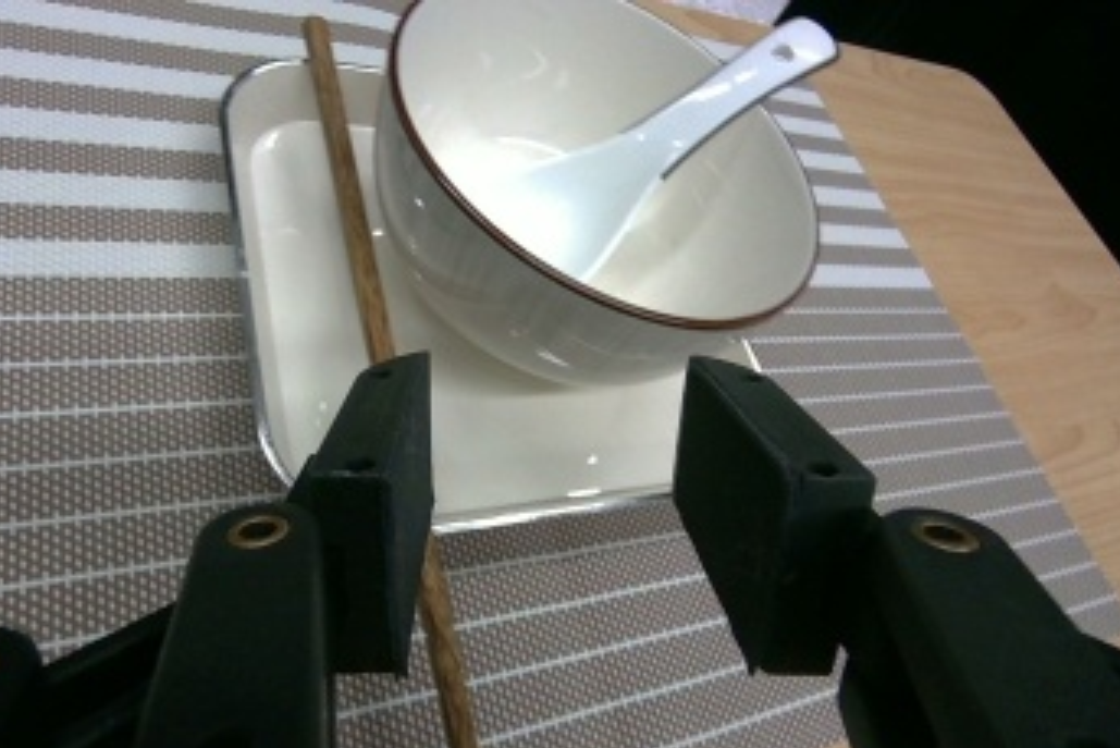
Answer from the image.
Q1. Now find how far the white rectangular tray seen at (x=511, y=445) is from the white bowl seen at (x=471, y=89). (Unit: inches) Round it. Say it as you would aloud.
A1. four inches

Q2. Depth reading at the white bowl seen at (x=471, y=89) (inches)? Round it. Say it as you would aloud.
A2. eight inches

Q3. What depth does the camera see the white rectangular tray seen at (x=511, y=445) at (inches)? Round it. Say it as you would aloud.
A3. eight inches

